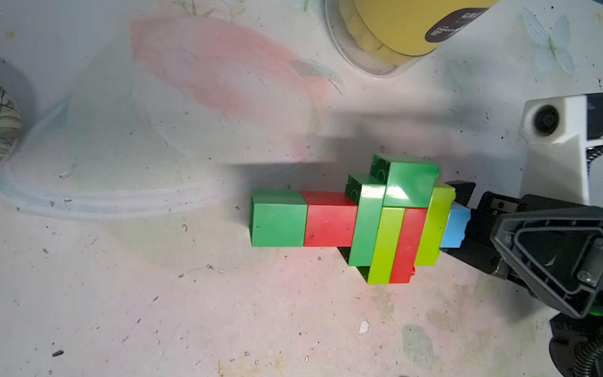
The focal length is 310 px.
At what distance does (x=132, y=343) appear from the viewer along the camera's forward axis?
20.5cm

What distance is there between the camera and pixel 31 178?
19.9cm

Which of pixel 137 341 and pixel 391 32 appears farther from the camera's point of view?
pixel 391 32

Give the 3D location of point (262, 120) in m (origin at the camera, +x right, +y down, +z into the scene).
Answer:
(-0.034, -0.053, 0.265)

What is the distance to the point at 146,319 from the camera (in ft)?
0.689

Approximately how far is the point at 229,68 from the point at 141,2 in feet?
0.252

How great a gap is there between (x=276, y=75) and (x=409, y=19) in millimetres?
112

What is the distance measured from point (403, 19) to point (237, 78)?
0.136 m

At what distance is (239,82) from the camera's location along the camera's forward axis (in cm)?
26.3

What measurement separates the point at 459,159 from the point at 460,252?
0.125 m

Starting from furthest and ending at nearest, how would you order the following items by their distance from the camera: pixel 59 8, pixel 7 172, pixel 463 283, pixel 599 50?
pixel 599 50 → pixel 463 283 → pixel 59 8 → pixel 7 172

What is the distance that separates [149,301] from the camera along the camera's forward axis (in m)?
0.213

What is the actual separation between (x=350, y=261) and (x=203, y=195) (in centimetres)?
12.1

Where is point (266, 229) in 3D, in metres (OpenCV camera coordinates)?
(-0.023, 0.026, 0.202)

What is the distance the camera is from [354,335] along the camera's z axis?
26.9 cm

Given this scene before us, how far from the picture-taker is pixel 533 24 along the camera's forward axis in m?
0.434

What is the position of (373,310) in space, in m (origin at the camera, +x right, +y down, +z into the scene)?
(0.066, 0.106, 0.279)

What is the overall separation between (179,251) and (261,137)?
4.26 inches

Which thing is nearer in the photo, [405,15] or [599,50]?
[405,15]

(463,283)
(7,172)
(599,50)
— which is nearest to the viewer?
(7,172)

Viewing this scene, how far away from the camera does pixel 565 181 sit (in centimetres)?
19.8

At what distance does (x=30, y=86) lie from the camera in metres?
0.207

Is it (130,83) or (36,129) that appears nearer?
(36,129)
